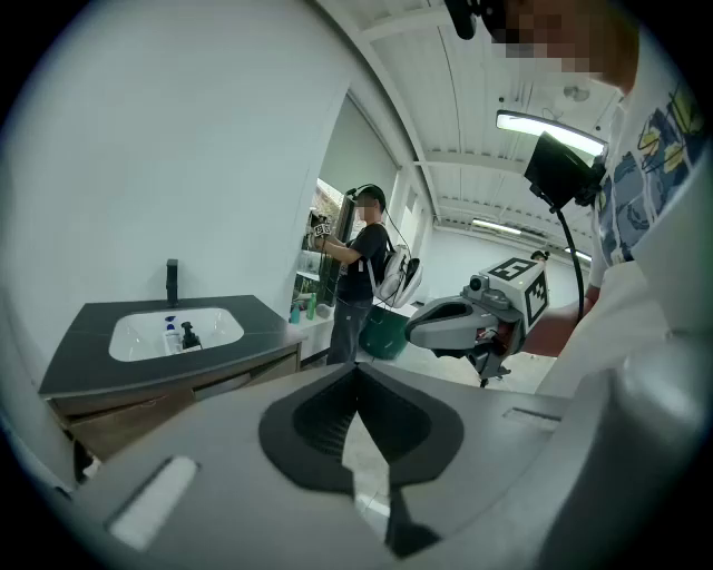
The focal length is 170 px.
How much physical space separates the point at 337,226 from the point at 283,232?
0.737 meters

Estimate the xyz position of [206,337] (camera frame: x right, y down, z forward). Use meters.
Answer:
(-0.620, 0.226, 0.539)

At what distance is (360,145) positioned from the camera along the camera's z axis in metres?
1.384

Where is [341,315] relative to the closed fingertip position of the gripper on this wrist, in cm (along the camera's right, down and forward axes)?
(-11.1, 15.9, 98.1)

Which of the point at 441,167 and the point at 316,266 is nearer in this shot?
the point at 316,266

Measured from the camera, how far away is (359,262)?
3.323ft

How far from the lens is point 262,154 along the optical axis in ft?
2.079

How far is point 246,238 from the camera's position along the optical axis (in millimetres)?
727

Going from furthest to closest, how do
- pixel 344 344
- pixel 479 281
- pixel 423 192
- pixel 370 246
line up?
pixel 423 192
pixel 344 344
pixel 370 246
pixel 479 281

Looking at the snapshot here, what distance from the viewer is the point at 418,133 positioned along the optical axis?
166.1cm

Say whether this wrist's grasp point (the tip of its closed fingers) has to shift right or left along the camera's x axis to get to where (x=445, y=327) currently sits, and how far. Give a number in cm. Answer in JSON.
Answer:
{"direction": "right", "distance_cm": 8.1}

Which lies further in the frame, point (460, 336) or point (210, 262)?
point (210, 262)

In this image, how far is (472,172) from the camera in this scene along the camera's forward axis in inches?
79.49

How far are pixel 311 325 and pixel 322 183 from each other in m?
1.167

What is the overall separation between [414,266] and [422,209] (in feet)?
9.279

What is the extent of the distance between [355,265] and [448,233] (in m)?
3.794

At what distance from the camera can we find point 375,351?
5.704 feet

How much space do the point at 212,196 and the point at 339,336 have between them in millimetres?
1060

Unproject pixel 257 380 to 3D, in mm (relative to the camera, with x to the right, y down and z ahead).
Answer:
(-305, 298, 431)

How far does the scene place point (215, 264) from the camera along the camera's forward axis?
63.3 centimetres

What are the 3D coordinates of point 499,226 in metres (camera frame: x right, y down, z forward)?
(3.102, -1.242, 2.911)

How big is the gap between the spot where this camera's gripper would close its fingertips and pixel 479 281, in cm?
16.5

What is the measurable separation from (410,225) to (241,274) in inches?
110.69

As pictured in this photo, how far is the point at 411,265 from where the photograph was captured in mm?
1117

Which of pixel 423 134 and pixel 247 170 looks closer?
pixel 247 170

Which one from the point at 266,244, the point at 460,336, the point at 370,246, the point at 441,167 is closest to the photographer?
the point at 460,336

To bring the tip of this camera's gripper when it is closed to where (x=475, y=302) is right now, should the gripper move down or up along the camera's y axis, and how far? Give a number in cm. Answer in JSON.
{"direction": "up", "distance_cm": 3.1}
